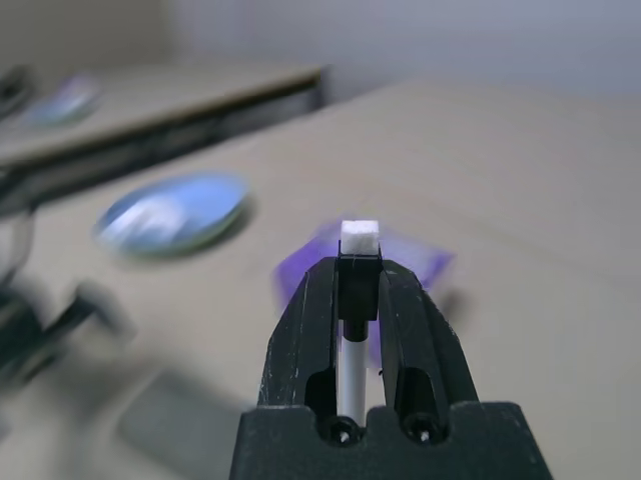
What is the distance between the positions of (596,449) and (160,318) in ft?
1.201

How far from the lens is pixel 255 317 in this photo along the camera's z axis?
38.1 centimetres

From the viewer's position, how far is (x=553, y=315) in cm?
33.7

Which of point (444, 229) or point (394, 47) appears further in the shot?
point (394, 47)

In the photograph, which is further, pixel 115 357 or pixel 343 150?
pixel 343 150

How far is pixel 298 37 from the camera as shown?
1.713 m

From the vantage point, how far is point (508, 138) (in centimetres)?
68.5

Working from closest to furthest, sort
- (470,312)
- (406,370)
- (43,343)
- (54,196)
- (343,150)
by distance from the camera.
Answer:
(406,370), (43,343), (470,312), (343,150), (54,196)

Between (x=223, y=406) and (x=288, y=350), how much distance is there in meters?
0.244

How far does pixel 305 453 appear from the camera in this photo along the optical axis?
2.29 inches

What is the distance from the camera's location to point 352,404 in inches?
5.32

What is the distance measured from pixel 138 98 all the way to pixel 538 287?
4.768 ft

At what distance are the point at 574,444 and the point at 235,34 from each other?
218.0 cm

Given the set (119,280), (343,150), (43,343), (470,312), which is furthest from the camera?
(343,150)

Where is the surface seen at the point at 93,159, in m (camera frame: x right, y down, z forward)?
(-0.647, -0.235, 1.137)

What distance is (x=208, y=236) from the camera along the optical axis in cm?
49.9

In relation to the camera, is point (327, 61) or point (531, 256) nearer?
point (531, 256)

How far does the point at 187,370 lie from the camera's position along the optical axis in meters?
0.333

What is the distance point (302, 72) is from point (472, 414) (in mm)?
1545

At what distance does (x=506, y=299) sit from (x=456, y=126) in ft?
1.652

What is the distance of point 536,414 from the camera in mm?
266

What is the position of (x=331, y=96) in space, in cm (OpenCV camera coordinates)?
(6.2, -62.8, 172.5)

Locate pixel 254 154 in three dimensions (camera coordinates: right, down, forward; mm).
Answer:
(-121, -167, 772)
